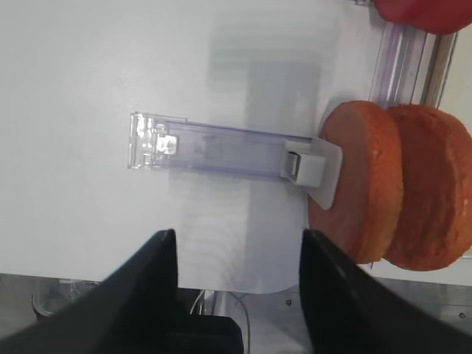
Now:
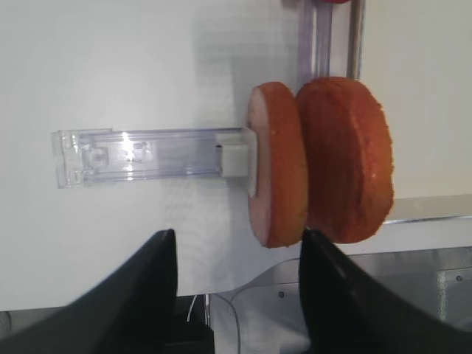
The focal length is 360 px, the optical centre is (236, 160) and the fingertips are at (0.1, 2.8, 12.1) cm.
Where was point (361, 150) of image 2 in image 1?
[455, 183]
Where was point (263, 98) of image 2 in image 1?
[360, 116]
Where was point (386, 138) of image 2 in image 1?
out of view
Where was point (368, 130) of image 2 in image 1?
[464, 165]
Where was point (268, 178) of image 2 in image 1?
[359, 195]
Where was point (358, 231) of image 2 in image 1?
[434, 261]
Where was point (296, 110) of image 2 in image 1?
[398, 134]
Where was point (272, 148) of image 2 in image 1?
[371, 167]
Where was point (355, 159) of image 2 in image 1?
[445, 191]
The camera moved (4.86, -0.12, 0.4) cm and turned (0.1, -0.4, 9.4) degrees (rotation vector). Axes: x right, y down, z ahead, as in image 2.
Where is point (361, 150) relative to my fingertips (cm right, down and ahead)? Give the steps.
In image 1: (455, 183)
Lens distortion: small
Without the rotation = (455, 183) rotated by (-0.1, 0.4, -9.4) degrees = (459, 147)
Parallax in x = 459 - 361 = 98 px
Pixels from centre = 459 - 236 = 223 px
Depth = (focal length * move right - pixels from centre * move ahead) / parallax = (360 * 4.86 - 223 * 0.4) / 98 = (1749.6 - 89.2) / 98 = 1660.4 / 98 = 16.9 cm
Right of the camera = (x - centre x) * depth / focal length = (361 - 236) * 16.9 / 360 = 5.9 cm
Down from the camera = (y - centre y) * depth / focal length = (150 - 160) * 16.9 / 360 = -0.5 cm
From the fingertips = (right, down, depth) - fingertips = (5.9, -0.5, 16.9) - (0.1, 2.8, 12.1) = (5.8, -3.3, 4.8) cm
Would closing now pinch that exact spot? no
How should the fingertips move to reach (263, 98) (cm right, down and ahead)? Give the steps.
In image 1: (360, 116)
Lens distortion: small
Without the rotation = (360, 116) rotated by (-0.1, 0.4, -9.4) degrees = (354, 97)
Parallax in x = 354 - 263 = 91 px
Pixels from centre = 354 - 236 = 118 px
Depth = (focal length * move right - pixels from centre * move ahead) / parallax = (360 * 4.86 - 118 * 0.4) / 91 = (1749.6 - 47.2) / 91 = 1702.4 / 91 = 18.7 cm
Right of the camera = (x - centre x) * depth / focal length = (263 - 236) * 18.7 / 360 = 1.4 cm
Down from the camera = (y - centre y) * depth / focal length = (98 - 160) * 18.7 / 360 = -3.2 cm
From the fingertips = (right, down, depth) - fingertips = (1.4, -3.2, 18.7) - (0.1, 2.8, 12.1) = (1.3, -6.0, 6.6) cm
Would closing now pinch that exact spot? no
